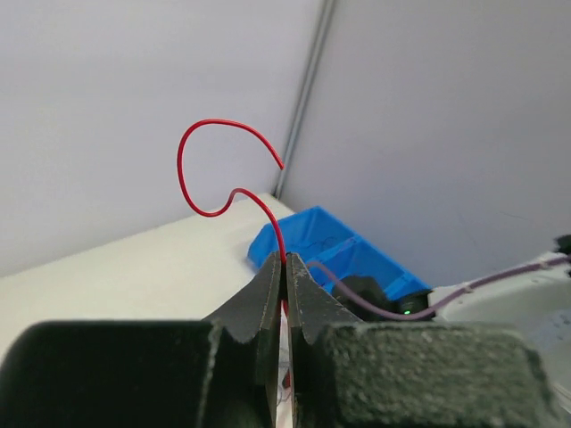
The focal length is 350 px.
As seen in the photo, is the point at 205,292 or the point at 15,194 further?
the point at 205,292

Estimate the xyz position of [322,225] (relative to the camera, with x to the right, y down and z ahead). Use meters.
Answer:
(0.095, 0.015, 0.957)

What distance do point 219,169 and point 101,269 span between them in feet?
1.25

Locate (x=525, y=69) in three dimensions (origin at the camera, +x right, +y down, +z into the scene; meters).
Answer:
(0.462, -0.293, 0.674)

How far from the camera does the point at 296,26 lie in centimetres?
86.7

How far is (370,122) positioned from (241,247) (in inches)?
18.50

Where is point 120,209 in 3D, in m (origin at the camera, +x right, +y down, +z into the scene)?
(-0.376, -0.023, 0.785)

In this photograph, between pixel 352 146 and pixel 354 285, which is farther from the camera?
pixel 352 146

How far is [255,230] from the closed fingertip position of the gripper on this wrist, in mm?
841

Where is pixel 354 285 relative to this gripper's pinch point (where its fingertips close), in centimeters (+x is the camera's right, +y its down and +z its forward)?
(10.2, 8.2, 37.5)

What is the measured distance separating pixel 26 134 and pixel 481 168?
88.6cm

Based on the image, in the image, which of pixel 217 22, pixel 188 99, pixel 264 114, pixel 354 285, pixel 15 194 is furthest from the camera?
pixel 264 114

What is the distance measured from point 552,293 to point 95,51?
757 mm

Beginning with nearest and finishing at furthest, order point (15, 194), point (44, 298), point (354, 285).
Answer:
1. point (354, 285)
2. point (15, 194)
3. point (44, 298)

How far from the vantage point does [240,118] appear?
0.90 m

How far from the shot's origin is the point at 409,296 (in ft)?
1.78

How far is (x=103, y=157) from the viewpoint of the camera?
688 mm

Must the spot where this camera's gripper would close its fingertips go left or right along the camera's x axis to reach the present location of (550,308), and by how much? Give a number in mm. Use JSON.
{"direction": "right", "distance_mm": 330}

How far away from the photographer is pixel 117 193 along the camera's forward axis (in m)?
0.76

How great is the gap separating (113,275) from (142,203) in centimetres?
17.9

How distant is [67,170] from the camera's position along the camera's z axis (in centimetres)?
65.0

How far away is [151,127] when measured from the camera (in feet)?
2.39

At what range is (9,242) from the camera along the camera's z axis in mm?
644

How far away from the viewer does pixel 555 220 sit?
0.71 metres

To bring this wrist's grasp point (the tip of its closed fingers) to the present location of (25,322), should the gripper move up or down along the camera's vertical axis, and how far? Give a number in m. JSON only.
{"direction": "down", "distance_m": 0.164}

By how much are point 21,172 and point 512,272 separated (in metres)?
0.78

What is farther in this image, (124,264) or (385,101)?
(385,101)
